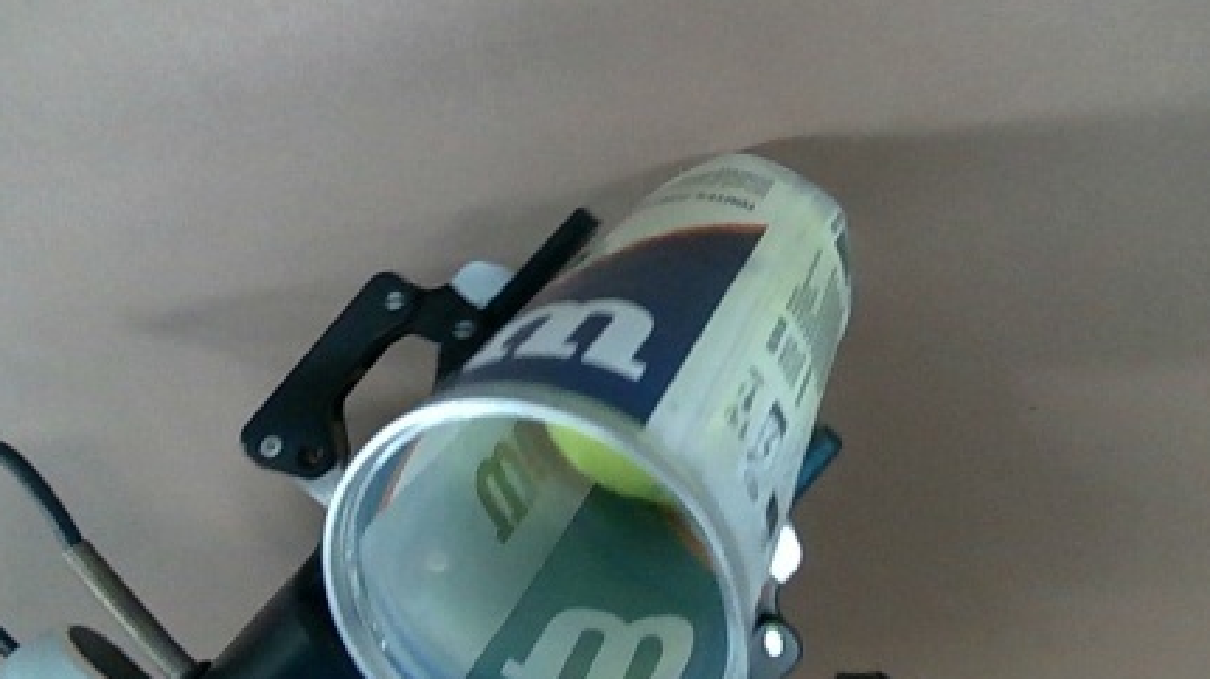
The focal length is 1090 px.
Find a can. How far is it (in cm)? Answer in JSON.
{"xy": [551, 545], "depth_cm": 23.1}
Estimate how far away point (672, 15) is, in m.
0.347
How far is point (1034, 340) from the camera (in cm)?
34.8
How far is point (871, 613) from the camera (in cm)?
40.4
